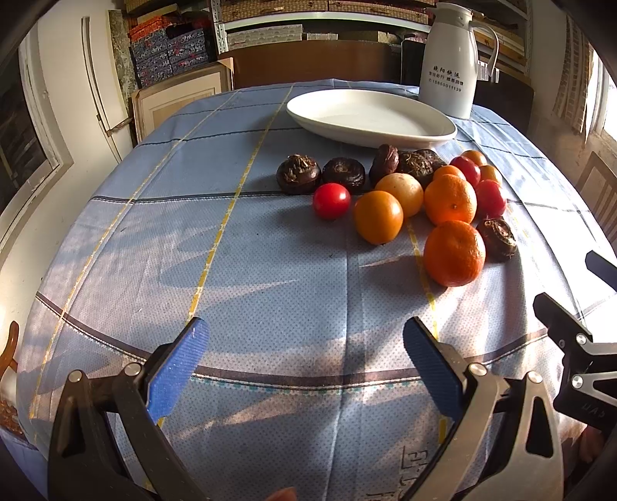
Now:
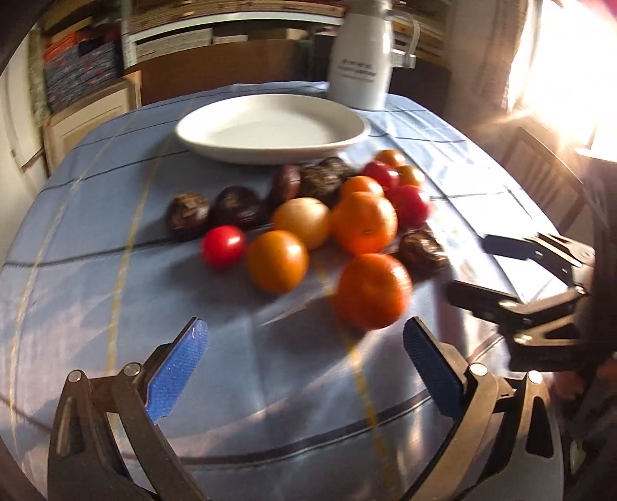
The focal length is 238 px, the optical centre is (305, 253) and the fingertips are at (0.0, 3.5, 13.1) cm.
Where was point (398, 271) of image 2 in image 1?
[477, 236]
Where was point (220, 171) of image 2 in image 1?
[327, 146]
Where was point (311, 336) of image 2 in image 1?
[398, 284]
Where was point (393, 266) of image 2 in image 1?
[473, 231]
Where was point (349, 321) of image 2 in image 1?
[432, 277]
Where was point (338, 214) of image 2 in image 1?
[430, 191]
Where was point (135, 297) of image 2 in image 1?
[240, 231]
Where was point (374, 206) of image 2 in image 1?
[461, 187]
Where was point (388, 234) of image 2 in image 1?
[471, 212]
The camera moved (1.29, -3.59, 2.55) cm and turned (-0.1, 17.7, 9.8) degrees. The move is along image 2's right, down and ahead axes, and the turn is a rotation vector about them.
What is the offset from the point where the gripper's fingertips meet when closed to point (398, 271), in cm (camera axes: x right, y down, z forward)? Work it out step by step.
In image 1: (477, 236)
Lens distortion: too large to triangulate
Estimated depth ≈ 12.4 cm
Right of the camera ≈ 5.2 cm
Down from the camera ≈ 1.0 cm
Offset = (right, down, depth) - fingertips = (5.2, 1.0, 12.4) - (0.0, 3.5, 13.1) = (5.2, -2.5, -0.7) cm
If I closed now, would that point be between the fingertips? no
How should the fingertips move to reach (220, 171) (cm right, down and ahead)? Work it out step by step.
In image 1: (327, 146)
Lens distortion: small
Without the rotation = (327, 146) rotated by (0.1, -17.7, -9.8) degrees = (233, 146)
Shift in y = 146 - 171 = -25 px
Pixels from centre = 146 - 253 = -107 px
Depth = (focal length · move down - pixels from centre · move ahead) / shift = (238 · (-3.59) - (-107) · 2.55) / (-25) = (-854.42 - (-272.85)) / (-25) = -581.57 / (-25) = 23.3 cm
Right of the camera ≈ -9.1 cm
Down from the camera ≈ -8.8 cm
Offset = (right, down, depth) - fingertips = (-9.1, -8.8, 23.3) - (0.0, 3.5, 13.1) = (-9.1, -12.3, 10.2) cm
If I closed now, would that point be between the fingertips? no
